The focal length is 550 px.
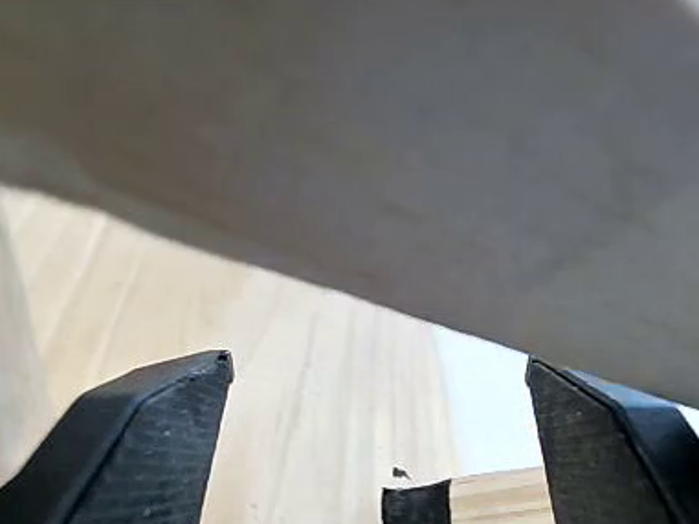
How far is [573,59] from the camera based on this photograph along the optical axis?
1.46 inches

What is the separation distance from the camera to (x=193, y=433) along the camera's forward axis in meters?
0.082

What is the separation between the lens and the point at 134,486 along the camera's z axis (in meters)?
0.065

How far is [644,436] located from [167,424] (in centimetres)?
6.0

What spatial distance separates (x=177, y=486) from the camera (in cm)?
7.7

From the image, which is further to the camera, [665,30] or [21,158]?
[21,158]

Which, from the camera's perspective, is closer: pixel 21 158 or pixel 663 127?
pixel 663 127

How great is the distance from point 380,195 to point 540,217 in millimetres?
15

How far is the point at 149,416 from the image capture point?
7.0cm

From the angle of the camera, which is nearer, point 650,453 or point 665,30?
point 665,30

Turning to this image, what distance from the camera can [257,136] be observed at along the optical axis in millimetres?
48

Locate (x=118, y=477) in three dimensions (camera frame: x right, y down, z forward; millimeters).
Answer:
(-25, 24, 61)

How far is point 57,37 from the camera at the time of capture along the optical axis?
0.044 metres

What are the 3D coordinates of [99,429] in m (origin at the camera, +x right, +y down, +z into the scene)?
(-0.028, 0.019, 0.064)

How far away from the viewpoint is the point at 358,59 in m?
0.042

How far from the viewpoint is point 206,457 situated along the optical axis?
88mm

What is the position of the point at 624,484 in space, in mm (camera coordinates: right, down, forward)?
(32, 26, 60)

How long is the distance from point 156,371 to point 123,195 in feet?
0.105
